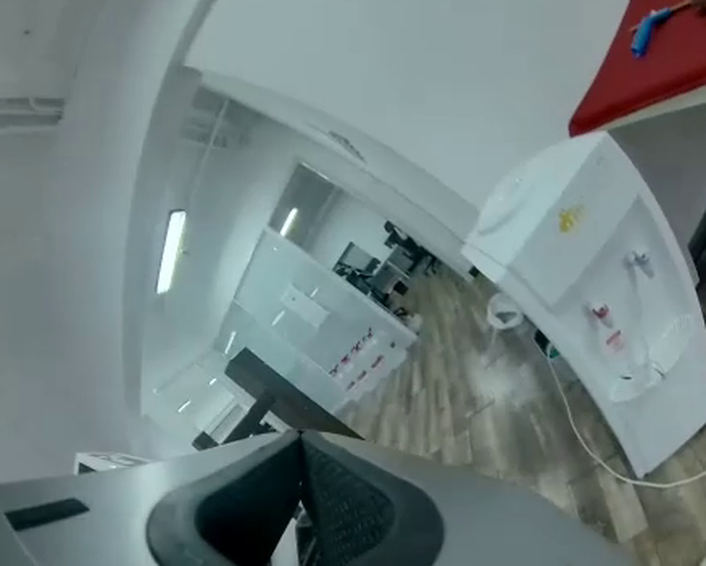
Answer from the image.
Which has the larger distance to the camera, the spot at pixel 437,265 or the spot at pixel 431,370?
The spot at pixel 437,265.
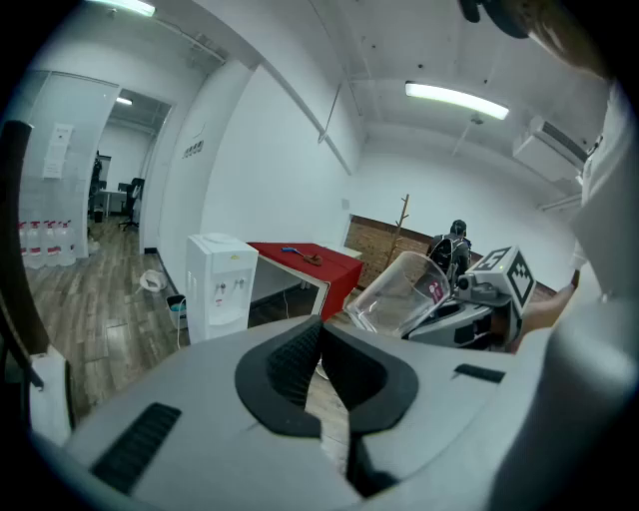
Which has the larger distance to the camera, the spot at pixel 392,206 or the spot at pixel 302,223?
The spot at pixel 392,206.
